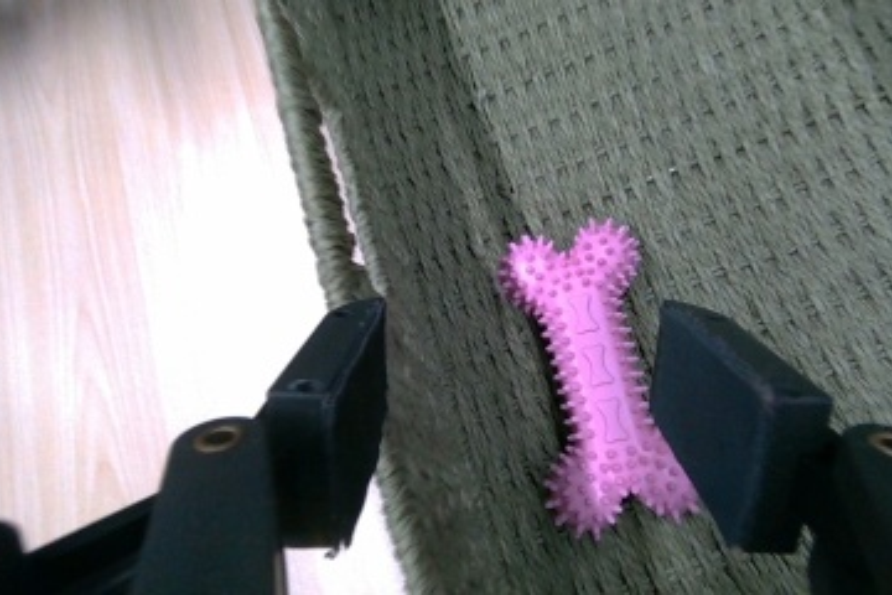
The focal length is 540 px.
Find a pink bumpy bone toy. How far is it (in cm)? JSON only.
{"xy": [566, 286], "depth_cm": 21.1}
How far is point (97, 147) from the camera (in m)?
0.31
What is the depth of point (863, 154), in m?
0.23
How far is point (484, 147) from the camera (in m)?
0.26
